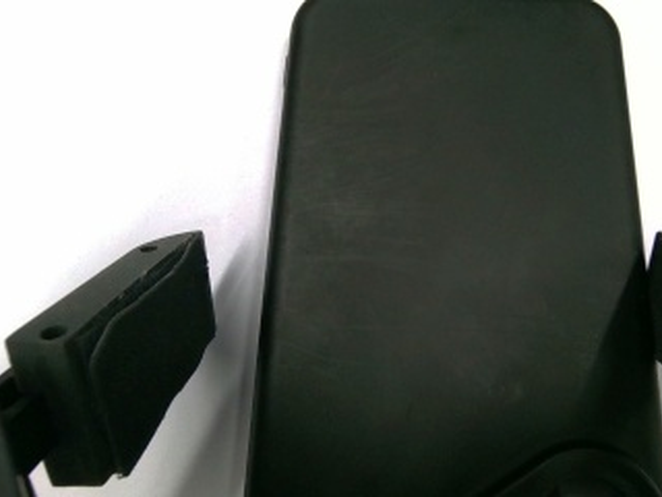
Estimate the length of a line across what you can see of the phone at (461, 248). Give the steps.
Actual size ~ 7.6 cm
Endpoints: (269, 248), (642, 248)
Size in the image = 642 - 269 = 373 px
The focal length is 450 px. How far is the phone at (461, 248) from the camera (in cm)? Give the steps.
Distance = focal length * actual size / size in the image = 450 * 7.6 / 373 = 9.2 cm
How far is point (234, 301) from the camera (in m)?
0.097
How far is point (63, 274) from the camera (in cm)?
9.8
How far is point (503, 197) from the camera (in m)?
0.094
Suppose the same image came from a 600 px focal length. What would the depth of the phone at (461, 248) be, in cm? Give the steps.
Distance = focal length * actual size / size in the image = 600 * 7.6 / 373 = 12.2 cm
